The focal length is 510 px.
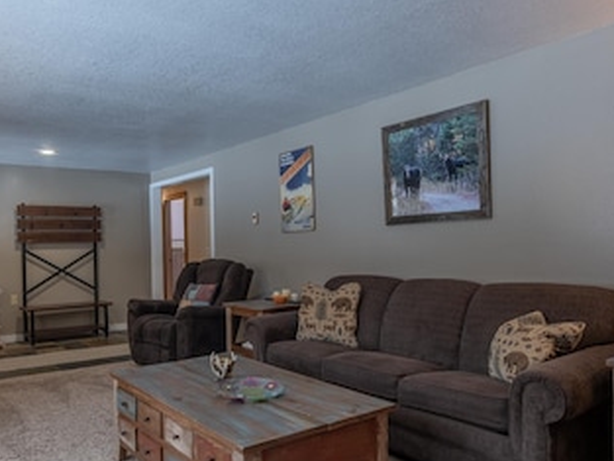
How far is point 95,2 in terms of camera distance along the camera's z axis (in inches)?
87.8

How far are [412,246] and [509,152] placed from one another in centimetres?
87

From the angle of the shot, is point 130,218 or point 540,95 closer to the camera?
point 540,95

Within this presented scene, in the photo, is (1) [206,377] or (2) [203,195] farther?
(2) [203,195]

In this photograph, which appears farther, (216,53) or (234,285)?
(234,285)

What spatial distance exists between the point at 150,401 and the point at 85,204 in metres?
5.06

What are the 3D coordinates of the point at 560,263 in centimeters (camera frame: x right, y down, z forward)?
(137, 20, 319)

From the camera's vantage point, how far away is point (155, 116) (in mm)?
4173

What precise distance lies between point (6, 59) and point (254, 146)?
109 inches

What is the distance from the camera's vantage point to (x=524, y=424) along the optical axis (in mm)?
2246

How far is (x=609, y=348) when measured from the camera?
8.70 feet

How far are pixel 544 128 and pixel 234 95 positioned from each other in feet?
6.45

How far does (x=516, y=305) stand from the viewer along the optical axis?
119 inches

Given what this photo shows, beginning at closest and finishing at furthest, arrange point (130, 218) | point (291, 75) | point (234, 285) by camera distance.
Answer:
point (291, 75), point (234, 285), point (130, 218)

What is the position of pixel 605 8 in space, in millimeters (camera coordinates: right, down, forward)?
(1359, -1039, 2799)

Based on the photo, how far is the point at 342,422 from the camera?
6.47ft

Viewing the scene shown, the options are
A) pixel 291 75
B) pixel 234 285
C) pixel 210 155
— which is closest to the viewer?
pixel 291 75

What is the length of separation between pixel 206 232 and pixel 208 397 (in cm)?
509

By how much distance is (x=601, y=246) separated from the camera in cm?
305

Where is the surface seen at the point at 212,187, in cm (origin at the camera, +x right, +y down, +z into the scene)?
(-112, -49, 581)

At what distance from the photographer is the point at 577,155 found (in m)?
3.14

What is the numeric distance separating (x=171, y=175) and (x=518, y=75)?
4476mm

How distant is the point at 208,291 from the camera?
4.88 metres
